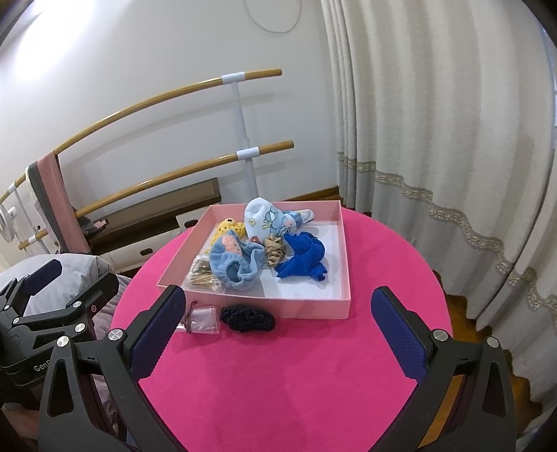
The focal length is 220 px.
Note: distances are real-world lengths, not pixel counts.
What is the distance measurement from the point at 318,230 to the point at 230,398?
32.6cm

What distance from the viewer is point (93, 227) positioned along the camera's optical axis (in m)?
1.145

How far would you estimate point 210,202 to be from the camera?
125.7 cm

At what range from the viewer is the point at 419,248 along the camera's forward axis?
1.048m

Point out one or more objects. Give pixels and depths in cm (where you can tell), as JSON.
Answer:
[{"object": "light blue cap", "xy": [236, 266], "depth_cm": 32.9}, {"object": "clear packet", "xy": [202, 319]}, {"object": "dark navy scrunchie", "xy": [247, 318], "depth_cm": 25.4}, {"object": "round pink table", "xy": [297, 369], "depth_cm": 21.6}, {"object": "pink box", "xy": [269, 306], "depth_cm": 26.4}, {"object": "tan scrunchie", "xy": [274, 252], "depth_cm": 34.6}]

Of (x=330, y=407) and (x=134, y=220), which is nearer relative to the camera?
(x=330, y=407)

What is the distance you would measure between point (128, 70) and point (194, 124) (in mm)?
640

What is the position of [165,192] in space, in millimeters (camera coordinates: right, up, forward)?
(-816, 246, 1441)

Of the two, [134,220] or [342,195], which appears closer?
[134,220]

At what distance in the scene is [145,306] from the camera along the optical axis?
0.317m

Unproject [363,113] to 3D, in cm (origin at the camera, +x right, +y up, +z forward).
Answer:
(51.1, 67.0, 113.1)

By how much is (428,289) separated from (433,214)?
2.653ft

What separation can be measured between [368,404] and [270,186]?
64.72 inches

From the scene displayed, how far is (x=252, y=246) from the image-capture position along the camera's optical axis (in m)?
0.360

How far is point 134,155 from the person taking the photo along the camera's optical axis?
1.233 meters

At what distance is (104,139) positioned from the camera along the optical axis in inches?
42.59

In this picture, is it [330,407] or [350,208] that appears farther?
[350,208]

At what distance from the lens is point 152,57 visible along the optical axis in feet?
3.002
